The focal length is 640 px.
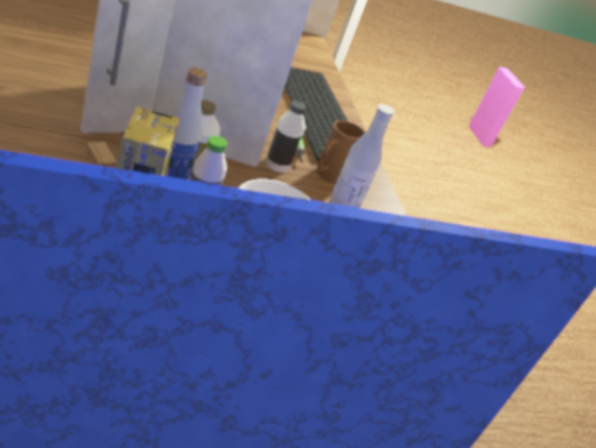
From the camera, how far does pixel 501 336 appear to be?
33.24 inches

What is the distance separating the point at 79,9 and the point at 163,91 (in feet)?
1.877

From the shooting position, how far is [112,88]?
1.127 m

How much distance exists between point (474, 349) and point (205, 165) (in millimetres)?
478

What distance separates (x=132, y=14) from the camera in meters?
1.052

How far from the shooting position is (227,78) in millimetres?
1154

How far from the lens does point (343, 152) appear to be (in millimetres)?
1253

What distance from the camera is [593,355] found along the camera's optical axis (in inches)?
92.13

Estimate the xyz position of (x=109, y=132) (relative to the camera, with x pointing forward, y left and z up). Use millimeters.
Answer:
(1188, 355, 172)

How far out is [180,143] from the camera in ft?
3.358

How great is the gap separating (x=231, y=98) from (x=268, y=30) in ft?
0.495

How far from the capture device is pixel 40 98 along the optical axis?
1208 mm

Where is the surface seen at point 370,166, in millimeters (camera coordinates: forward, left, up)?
(1131, -129, 103)

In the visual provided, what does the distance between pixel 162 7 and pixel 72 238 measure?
0.584 meters

